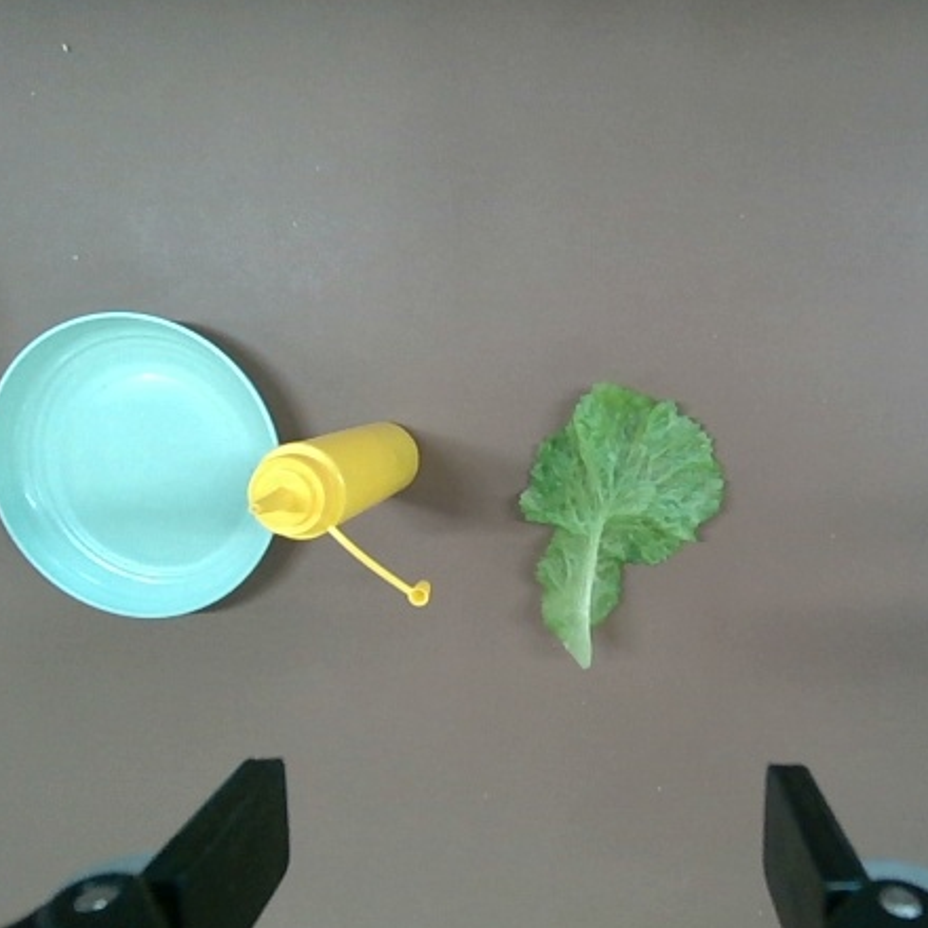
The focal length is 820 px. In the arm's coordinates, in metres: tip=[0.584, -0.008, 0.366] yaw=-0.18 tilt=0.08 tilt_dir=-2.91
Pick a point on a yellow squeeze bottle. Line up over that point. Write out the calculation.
Yellow squeeze bottle: at (321, 481)
Where the gripper would land: (607, 499)
Error right in the picture: about -0.130 m
Error up in the picture: about 0.029 m
Picture right, in the arm's axes = (cos(yaw), sin(yaw)) = (cos(-0.18), sin(-0.18)) = (0.984, -0.179)
Picture up, in the arm's axes = (-sin(yaw), cos(yaw)) = (0.179, 0.984)
Move = error right * picture right + error up * picture up = -0.130 * (0.984, -0.179) + 0.029 * (0.179, 0.984) = (-0.123, 0.052) m
New position = tip + move = (0.584, -0.008) + (-0.123, 0.052) = (0.461, 0.044) m
Length of the move = sqrt((-0.123)^2 + 0.052^2) = 0.134 m
Already lined up (within 0.02 m)? 0.134 >= 0.02, so no
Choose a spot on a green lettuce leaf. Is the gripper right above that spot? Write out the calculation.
Green lettuce leaf: at (627, 481)
Where the gripper would land: (607, 499)
Error right in the picture: about 0.012 m
Error up in the picture: about 0.010 m
Picture right, in the arm's axes = (cos(yaw), sin(yaw)) = (cos(-0.18), sin(-0.18)) = (0.984, -0.179)
Picture up, in the arm's axes = (-sin(yaw), cos(yaw)) = (0.179, 0.984)
Move = error right * picture right + error up * picture up = 0.012 * (0.984, -0.179) + 0.010 * (0.179, 0.984) = (0.014, 0.008) m
New position = tip + move = (0.584, -0.008) + (0.014, 0.008) = (0.598, 0.000) m
Length of the move = sqrt(0.014^2 + 0.008^2) = 0.016 m
Lined up (within 0.02 m)? 0.016 < 0.02, so yes
